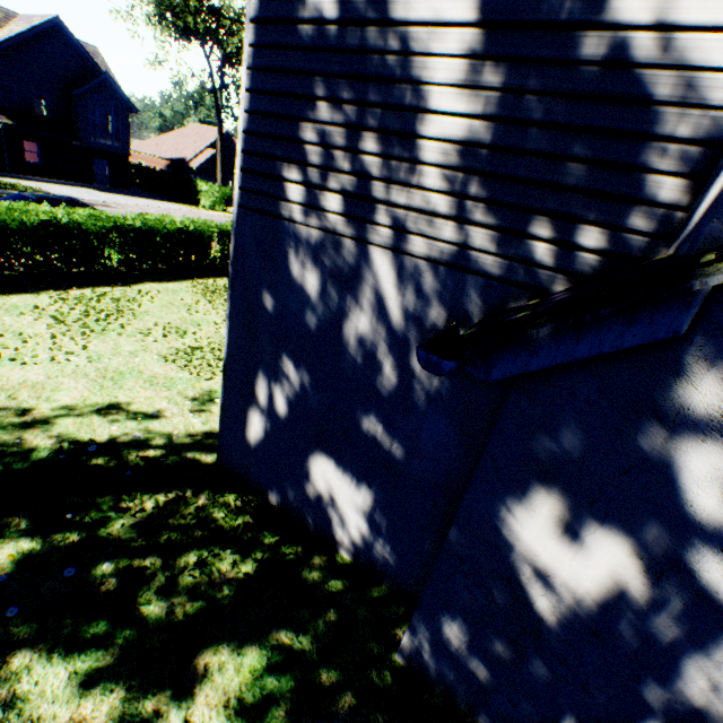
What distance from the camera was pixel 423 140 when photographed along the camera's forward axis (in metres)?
2.71

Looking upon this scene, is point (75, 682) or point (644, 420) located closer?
point (644, 420)

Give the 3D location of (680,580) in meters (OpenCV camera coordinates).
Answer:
(1.85, 1.26, 2.09)

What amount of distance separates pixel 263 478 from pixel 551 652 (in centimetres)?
341

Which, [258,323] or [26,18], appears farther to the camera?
[26,18]

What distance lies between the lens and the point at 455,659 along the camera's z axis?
309cm

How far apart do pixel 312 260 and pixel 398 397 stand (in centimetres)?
154

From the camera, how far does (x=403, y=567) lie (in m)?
3.91

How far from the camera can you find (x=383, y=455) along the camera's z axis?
3.65m

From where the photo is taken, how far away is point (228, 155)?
43.2 metres

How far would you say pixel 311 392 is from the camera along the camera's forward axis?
12.8 ft

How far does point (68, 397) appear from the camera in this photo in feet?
19.2

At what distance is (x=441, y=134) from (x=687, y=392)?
226 cm

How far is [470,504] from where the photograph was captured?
263 centimetres

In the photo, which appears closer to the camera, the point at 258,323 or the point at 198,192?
the point at 258,323

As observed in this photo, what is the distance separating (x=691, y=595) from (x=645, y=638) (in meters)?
0.45

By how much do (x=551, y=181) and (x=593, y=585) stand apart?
266 centimetres

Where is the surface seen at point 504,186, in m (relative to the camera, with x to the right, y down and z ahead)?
(1.00, -1.22, 2.54)

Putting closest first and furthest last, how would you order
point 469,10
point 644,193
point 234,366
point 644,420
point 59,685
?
point 644,420 < point 644,193 < point 469,10 < point 59,685 < point 234,366

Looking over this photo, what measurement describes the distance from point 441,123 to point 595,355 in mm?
1952

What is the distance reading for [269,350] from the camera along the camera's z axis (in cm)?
405

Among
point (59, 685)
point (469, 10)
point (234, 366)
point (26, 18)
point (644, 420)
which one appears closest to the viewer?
point (644, 420)

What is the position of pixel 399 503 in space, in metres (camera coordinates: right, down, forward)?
(0.39, 1.46, 3.71)
